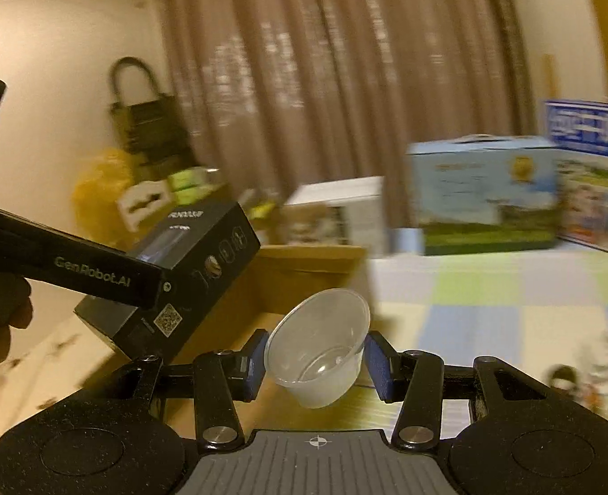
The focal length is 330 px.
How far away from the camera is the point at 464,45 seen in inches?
44.14

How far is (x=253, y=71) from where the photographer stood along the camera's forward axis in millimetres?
1570

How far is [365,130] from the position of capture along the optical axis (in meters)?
1.48

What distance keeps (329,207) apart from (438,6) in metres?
1.18

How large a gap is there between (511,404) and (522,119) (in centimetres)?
151.4

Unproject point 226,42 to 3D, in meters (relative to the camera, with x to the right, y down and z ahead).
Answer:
(-0.426, -1.106, 1.535)

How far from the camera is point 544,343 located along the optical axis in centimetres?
34.4

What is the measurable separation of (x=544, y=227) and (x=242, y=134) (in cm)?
159.2

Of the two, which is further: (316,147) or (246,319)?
(316,147)

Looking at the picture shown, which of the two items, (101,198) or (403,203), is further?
(403,203)

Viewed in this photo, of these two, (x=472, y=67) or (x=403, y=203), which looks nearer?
(x=472, y=67)

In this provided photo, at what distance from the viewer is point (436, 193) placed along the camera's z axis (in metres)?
0.56

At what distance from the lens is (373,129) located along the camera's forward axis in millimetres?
1499

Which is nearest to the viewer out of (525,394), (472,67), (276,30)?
(525,394)

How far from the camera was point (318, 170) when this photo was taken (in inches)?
67.06

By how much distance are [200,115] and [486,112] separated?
61.60 inches

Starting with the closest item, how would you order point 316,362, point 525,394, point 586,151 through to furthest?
point 525,394, point 316,362, point 586,151

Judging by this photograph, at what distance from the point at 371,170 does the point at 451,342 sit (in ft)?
4.15

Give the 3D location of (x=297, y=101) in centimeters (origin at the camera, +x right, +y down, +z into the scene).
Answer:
(-3.7, -73.1, 156.3)

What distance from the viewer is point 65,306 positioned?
1342 millimetres

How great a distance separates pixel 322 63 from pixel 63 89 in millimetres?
1323

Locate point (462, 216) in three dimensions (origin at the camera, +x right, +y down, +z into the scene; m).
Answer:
(0.290, -0.058, 0.565)

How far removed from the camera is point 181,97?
1861 mm
